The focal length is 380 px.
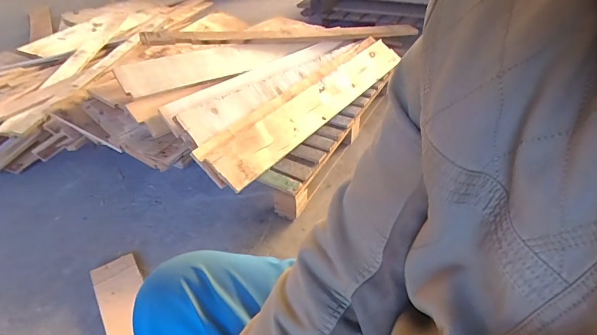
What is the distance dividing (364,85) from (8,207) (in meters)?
1.324

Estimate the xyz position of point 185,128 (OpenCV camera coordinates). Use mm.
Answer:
(-335, -115, 1115)

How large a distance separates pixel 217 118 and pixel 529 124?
3.405 feet

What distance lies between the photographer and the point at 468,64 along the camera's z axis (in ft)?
0.656

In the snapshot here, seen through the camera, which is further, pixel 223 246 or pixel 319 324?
pixel 223 246

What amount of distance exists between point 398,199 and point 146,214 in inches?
41.97

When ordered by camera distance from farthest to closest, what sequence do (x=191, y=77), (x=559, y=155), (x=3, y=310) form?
1. (x=191, y=77)
2. (x=3, y=310)
3. (x=559, y=155)

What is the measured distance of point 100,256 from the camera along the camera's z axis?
107.9 cm

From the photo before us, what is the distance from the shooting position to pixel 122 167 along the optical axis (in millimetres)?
1324

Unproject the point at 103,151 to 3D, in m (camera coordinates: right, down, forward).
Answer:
(-0.704, -0.058, 1.359)

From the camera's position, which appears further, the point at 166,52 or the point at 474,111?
the point at 166,52

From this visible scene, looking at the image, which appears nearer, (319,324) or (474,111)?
(474,111)

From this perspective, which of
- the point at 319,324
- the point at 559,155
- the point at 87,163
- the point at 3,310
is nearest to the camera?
the point at 559,155

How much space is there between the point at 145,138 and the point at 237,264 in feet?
2.498

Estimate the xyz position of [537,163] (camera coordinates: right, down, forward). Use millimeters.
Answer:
(118, -2, 186)

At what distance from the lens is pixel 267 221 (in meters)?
1.157

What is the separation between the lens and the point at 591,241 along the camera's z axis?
17.5 centimetres

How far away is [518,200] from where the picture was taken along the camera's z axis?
7.57 inches

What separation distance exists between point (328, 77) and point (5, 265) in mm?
1185

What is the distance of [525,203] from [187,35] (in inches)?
49.41

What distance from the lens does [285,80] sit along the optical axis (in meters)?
1.347

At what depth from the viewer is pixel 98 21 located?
1923 millimetres

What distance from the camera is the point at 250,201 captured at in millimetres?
1208
